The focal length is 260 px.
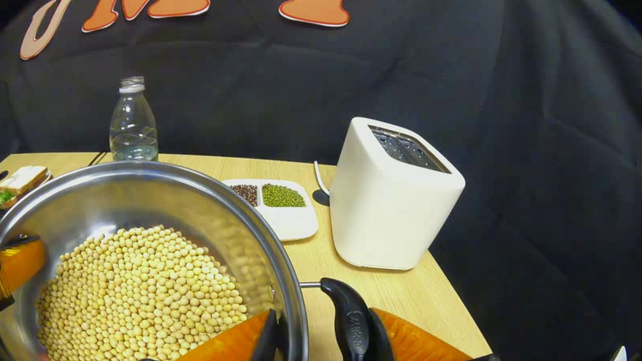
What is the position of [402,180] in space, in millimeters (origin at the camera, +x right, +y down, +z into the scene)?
(80, 0, 244)

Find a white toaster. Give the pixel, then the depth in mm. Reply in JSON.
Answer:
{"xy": [396, 196], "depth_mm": 251}

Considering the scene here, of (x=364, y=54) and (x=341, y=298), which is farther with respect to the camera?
(x=364, y=54)

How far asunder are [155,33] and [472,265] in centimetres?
102.0

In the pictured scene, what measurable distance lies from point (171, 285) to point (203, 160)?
405 millimetres

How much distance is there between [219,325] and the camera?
0.458 ft

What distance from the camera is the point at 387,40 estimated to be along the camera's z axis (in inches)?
19.93

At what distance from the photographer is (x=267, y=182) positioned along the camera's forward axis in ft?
1.45

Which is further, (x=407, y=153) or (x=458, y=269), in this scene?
(x=458, y=269)

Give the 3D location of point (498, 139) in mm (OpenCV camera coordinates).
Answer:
(447, -128, 527)

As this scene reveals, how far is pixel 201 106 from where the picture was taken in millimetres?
538

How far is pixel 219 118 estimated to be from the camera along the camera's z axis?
565mm

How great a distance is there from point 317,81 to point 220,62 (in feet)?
0.76

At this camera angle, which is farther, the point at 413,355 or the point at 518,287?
the point at 518,287

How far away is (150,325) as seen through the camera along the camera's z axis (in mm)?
120

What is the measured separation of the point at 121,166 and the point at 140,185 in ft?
0.09

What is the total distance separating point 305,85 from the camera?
55.5cm

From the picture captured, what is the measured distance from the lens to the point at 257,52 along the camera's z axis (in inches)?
19.27
